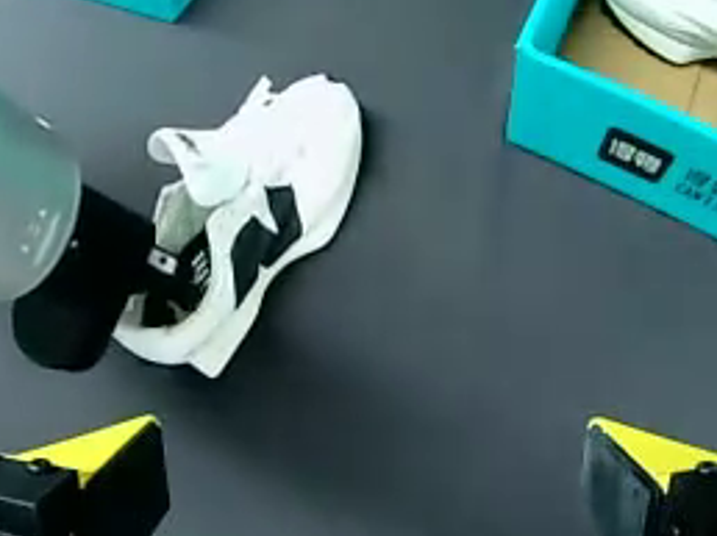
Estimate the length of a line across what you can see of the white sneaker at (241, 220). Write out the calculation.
True size ≈ 25.8 cm
Opposite edges: (213, 377), (267, 82)
Apparent size = √((267 − 213)² + (377 − 82)²) = 300 px
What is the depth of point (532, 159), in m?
0.510
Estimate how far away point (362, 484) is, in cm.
44.1
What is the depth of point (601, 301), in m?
0.461
